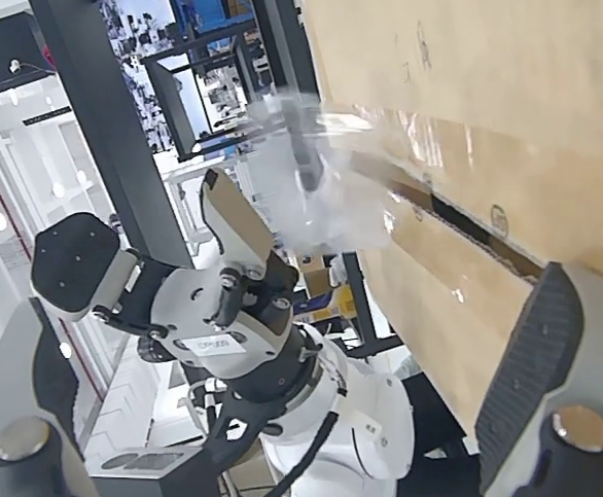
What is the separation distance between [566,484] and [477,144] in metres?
0.090

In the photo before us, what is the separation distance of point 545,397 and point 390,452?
0.294 metres

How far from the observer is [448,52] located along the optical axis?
0.445 ft

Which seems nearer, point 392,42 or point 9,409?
point 9,409

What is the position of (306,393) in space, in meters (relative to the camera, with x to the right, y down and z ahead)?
(0.001, 0.092, 0.304)

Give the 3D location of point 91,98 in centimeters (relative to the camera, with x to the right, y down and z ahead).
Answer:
(-32.4, -22.0, 75.2)

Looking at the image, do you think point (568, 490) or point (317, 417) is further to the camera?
point (317, 417)

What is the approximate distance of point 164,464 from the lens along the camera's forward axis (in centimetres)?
23.6

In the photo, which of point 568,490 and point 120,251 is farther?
point 120,251

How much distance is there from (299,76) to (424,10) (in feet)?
2.201

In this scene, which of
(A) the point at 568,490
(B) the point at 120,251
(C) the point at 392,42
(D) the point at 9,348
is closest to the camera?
(A) the point at 568,490

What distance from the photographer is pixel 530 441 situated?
7.5cm

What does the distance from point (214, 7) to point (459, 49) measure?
3676 mm

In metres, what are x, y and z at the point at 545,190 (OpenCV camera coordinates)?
(0.053, -0.012, 0.107)

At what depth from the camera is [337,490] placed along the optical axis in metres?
0.347

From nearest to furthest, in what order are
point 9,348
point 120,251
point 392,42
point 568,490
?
point 568,490
point 9,348
point 392,42
point 120,251

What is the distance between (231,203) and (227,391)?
132mm

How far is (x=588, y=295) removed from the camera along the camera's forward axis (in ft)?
0.283

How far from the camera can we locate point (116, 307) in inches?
10.96

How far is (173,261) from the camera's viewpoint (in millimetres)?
912

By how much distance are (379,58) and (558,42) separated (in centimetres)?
11.3

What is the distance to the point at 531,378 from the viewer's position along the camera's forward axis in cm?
8.5

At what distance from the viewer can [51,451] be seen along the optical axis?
2.96 inches
